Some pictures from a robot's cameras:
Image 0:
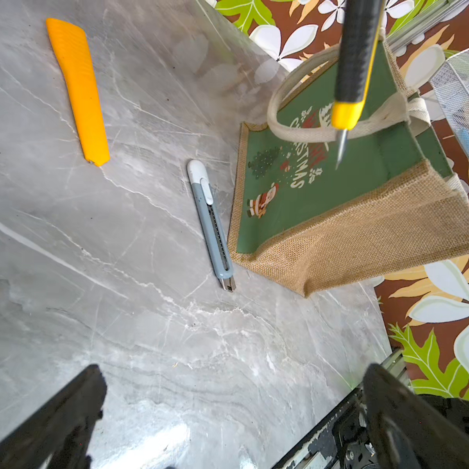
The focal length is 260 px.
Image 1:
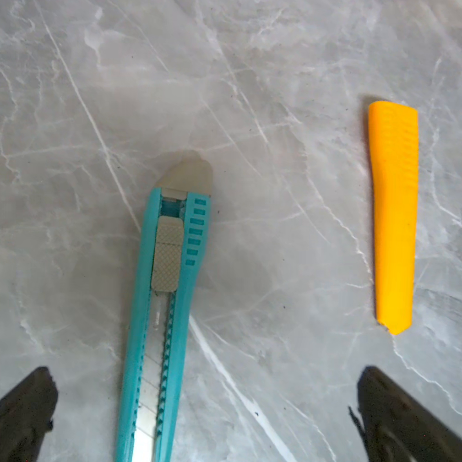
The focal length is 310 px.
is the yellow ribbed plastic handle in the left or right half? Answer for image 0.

Left

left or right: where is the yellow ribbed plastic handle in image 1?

Right

